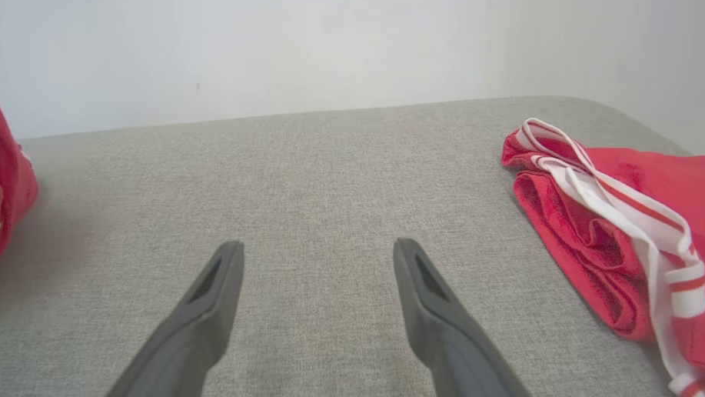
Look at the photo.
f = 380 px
how far away is the spot at pixel (217, 148) from the camera in this shot
Report lengths in centimeters. Answer: 32.1 cm
Which is nearer to the camera, would you say: the spot at pixel (630, 28) or the spot at pixel (644, 292)? Answer: the spot at pixel (644, 292)
Work out how much farther the spot at pixel (278, 189) lies from the camera than the spot at pixel (183, 278) does. Report lengths in centimeters. Answer: 6.9 cm
please estimate depth for the spot at pixel (673, 368)
Report lengths in centimeters. Answer: 14.1 cm
How far away does the spot at pixel (340, 375) sit from the point where this was shot? Report lengths in centimeters. Answer: 14.9 cm
